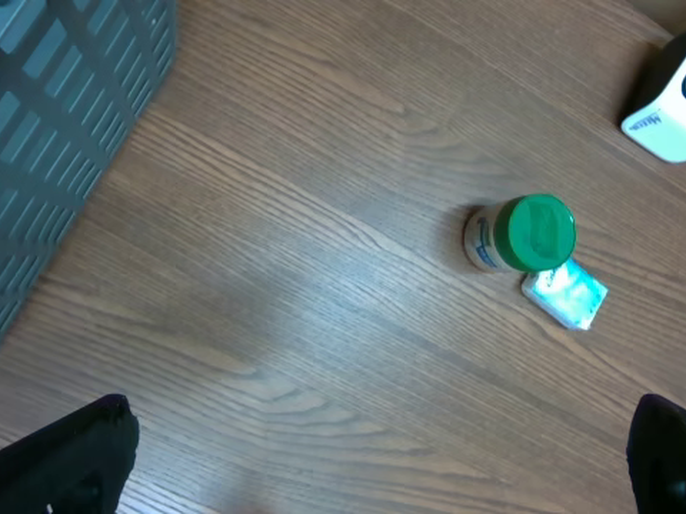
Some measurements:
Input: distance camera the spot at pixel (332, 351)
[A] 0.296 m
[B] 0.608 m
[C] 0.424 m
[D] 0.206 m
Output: [C]
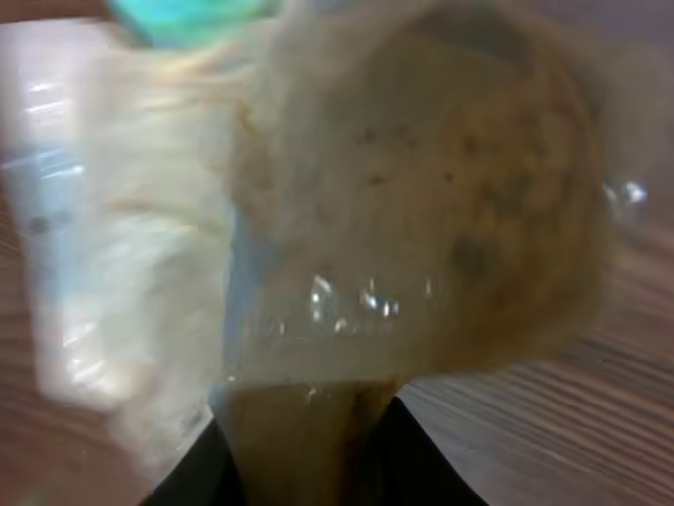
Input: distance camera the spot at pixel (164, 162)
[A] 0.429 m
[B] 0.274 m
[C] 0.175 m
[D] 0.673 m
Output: [C]
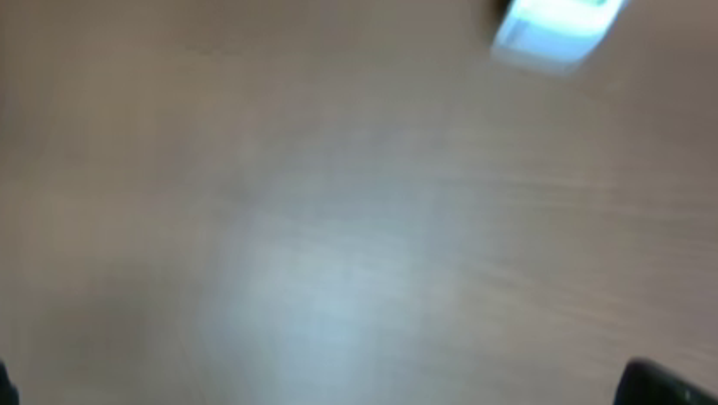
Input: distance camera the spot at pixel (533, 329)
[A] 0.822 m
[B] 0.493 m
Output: [B]
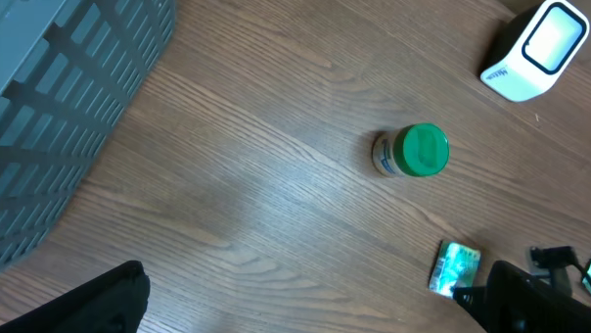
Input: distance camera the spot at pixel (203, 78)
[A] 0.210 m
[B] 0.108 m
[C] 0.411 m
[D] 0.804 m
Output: [C]
